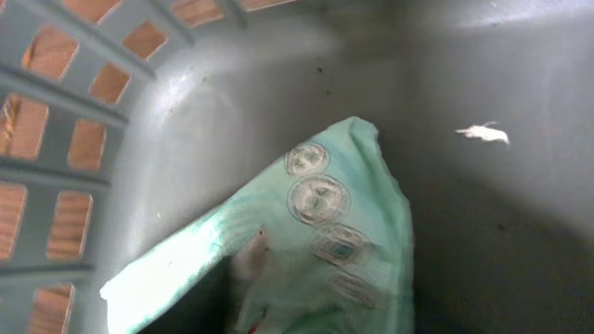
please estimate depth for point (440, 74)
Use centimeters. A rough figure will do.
It's roughly 10 cm from the lens.

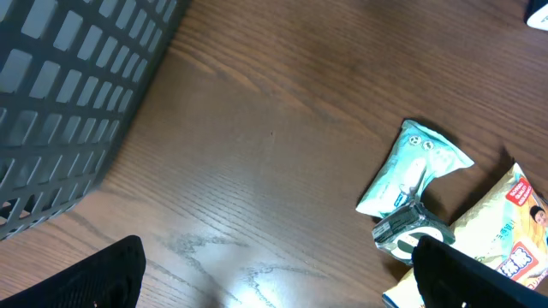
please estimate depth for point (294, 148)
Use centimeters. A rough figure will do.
It's roughly 34 cm from the lens.

